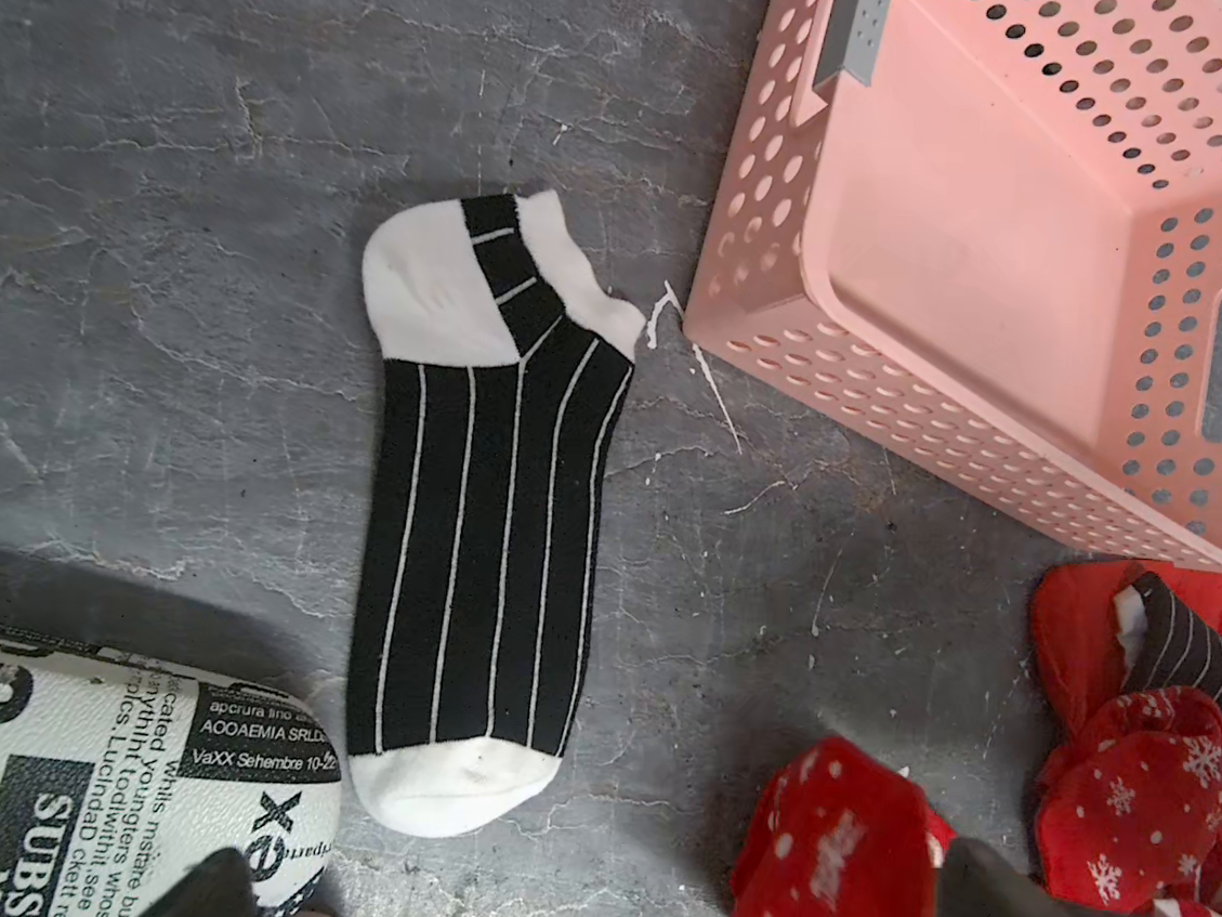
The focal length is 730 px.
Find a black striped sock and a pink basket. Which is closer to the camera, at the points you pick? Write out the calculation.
Black striped sock: pixel (473, 613), depth ~ 22.8 cm
Pink basket: pixel (1014, 238), depth ~ 36.7 cm
Depths: 22.8 < 36.7
Closer: black striped sock
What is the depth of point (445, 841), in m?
0.24
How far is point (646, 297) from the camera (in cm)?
27.4
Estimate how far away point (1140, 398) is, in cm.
38.4
